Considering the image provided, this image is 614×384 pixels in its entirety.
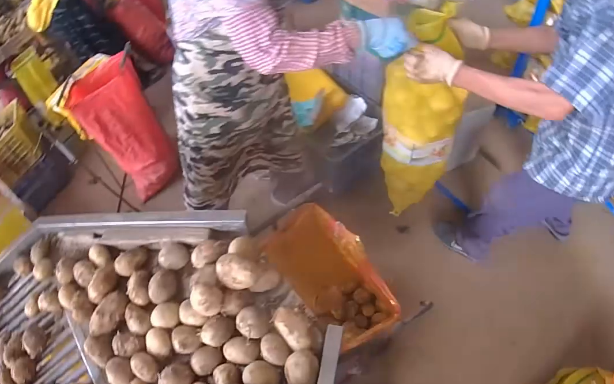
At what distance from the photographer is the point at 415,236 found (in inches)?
54.77

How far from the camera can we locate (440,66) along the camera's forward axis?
68.0 cm

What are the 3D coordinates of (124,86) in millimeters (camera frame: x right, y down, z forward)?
(-684, -416, 1166)

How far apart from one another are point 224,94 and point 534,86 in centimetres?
71.0

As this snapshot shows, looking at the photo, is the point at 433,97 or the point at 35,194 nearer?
the point at 433,97

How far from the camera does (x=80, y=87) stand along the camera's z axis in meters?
1.213

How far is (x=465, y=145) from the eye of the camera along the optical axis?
1318 mm

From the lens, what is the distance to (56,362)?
55.8 centimetres

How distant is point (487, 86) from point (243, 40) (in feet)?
1.559

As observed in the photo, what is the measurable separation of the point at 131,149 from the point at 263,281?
1.198m

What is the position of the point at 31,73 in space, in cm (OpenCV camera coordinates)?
(-168.4, -79.9, 158.6)

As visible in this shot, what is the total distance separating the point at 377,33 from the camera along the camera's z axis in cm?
62.2

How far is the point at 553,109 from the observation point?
550 millimetres

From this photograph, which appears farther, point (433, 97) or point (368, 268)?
point (433, 97)

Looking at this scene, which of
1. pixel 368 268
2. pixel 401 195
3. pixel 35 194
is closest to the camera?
pixel 368 268

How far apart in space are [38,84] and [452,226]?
2.327 metres

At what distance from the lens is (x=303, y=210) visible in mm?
753

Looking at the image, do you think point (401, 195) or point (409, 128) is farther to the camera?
point (401, 195)

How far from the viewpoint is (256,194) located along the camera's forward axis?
1.565 m

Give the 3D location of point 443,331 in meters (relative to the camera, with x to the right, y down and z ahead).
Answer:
(0.557, 0.559, 1.280)

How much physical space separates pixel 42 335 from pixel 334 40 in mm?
850

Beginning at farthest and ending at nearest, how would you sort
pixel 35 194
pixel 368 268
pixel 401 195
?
1. pixel 35 194
2. pixel 401 195
3. pixel 368 268

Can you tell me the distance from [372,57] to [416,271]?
897mm
